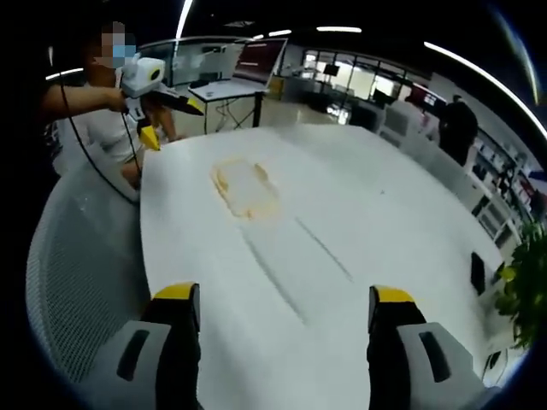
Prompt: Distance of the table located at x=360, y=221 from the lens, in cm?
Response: 36.6

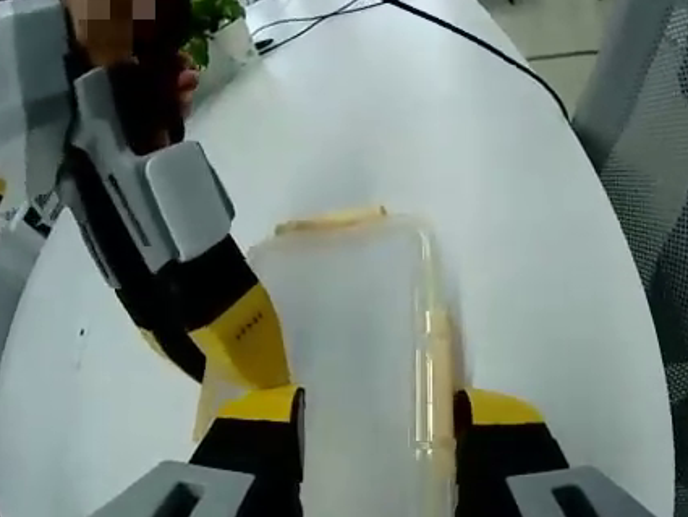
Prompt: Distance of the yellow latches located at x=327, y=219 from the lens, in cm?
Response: 27.5

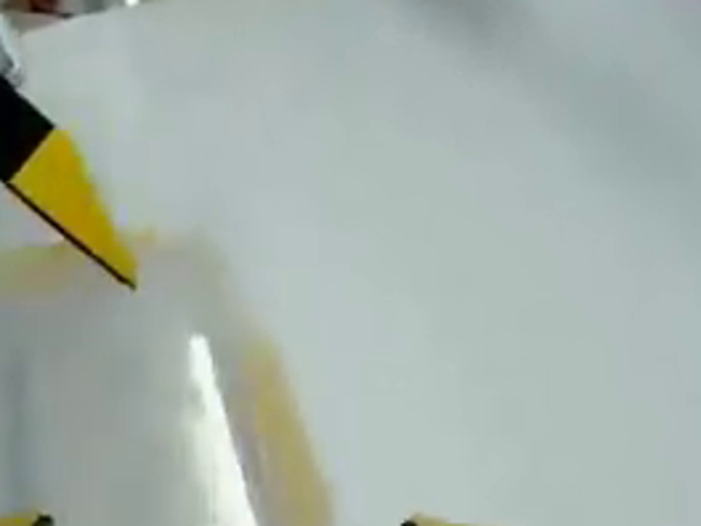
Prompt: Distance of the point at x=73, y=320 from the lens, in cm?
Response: 24.4

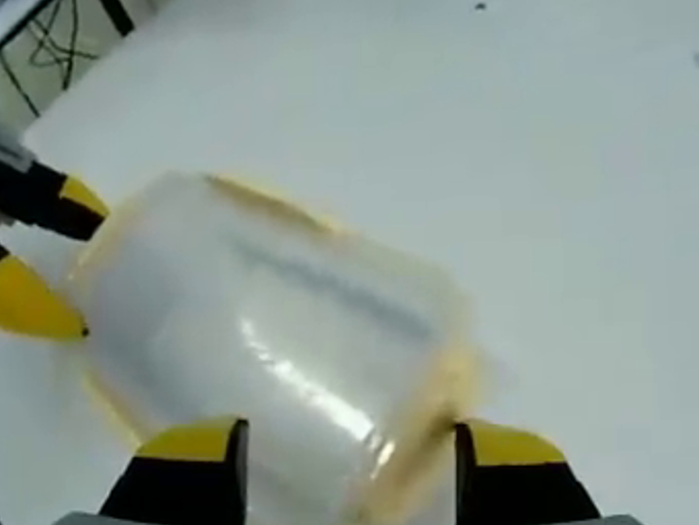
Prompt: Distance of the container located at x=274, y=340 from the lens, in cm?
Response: 19.2

